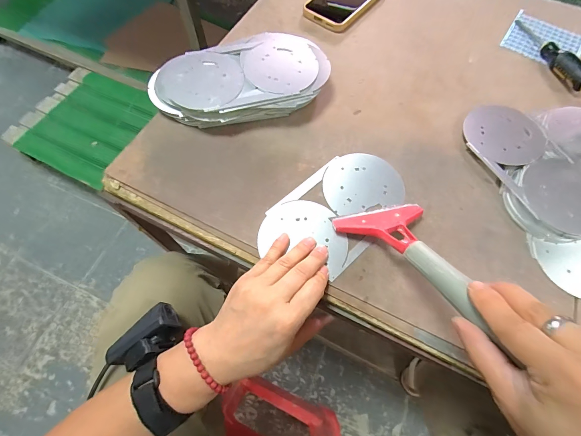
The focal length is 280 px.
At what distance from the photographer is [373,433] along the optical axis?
87.8 centimetres

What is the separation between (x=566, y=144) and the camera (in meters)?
0.360

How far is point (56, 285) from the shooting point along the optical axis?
41.66 inches

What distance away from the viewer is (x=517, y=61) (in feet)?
1.430

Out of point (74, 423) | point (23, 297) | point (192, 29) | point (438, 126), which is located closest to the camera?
point (74, 423)

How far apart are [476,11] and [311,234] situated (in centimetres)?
49.2

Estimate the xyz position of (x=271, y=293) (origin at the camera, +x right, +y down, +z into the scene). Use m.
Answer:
(-0.016, 0.065, 0.247)

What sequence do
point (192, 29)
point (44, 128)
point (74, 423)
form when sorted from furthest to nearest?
point (44, 128) > point (192, 29) > point (74, 423)

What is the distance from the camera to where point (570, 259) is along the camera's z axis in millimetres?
312

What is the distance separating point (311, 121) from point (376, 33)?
213mm

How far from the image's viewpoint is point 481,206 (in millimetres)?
334

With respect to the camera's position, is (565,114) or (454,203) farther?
(565,114)

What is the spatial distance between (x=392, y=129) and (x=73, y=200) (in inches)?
55.19

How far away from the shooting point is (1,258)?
115.6 cm

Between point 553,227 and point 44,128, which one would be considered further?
point 44,128

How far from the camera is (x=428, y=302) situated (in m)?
0.289

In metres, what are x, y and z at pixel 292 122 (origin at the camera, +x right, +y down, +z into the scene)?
(0.003, -0.125, 0.370)

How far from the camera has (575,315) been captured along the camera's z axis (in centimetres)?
28.9

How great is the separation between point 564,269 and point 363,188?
0.761 feet

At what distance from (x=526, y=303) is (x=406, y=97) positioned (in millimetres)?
309

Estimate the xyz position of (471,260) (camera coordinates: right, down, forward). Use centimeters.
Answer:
(19.4, 4.6, 30.5)

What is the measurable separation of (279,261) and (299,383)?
81.4 centimetres

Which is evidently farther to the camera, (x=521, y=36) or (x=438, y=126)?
(x=521, y=36)
